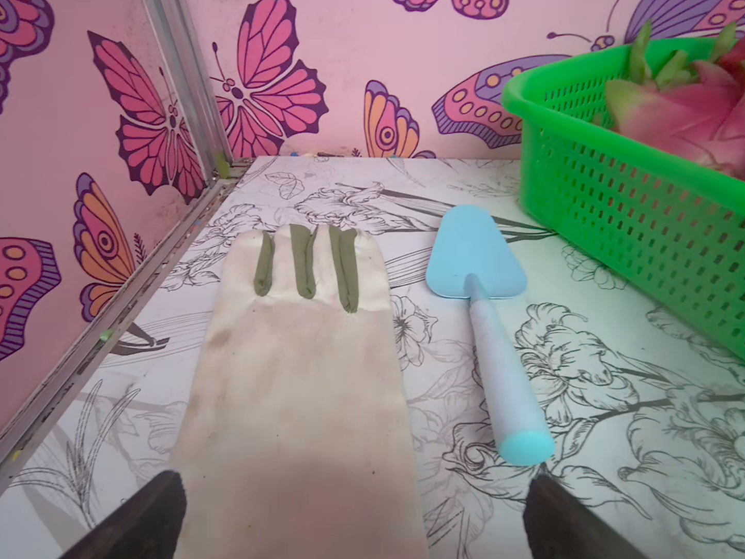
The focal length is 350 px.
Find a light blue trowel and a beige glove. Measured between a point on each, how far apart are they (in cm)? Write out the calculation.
Light blue trowel: at (492, 325), depth ~ 22.3 cm
Beige glove: at (305, 395), depth ~ 20.9 cm
Offset across the image ~ 12.4 cm
Depth offset = 22.3 - 20.9 = 1.4 cm
Total distance = sqrt(offset across the image**2 + depth offset**2) = sqrt(12.4**2 + 1.4**2) = 12.5 cm
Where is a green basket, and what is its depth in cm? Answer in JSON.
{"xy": [681, 232], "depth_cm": 20.7}
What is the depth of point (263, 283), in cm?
27.2
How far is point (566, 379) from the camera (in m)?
0.214
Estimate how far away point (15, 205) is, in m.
0.266
